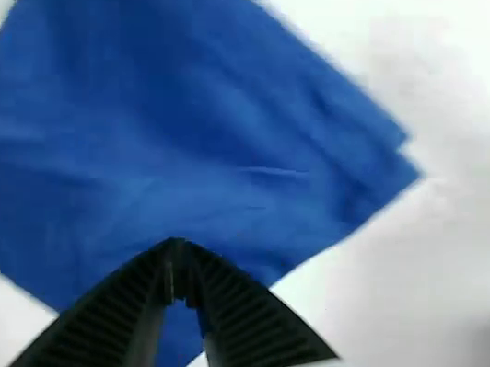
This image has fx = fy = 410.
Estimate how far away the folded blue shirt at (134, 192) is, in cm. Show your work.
Real size: about 17.7 cm
Endpoints: (47, 306), (270, 15)
Size in the image = sqrt((270 - 47)^2 + (306 - 15)^2) = 367 px
Distance from the camera = focal length * real size / size in the image = 410 * 17.7 / 367 = 19.8 cm
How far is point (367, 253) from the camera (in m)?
0.208
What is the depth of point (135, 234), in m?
0.203
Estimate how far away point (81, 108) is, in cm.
18.3
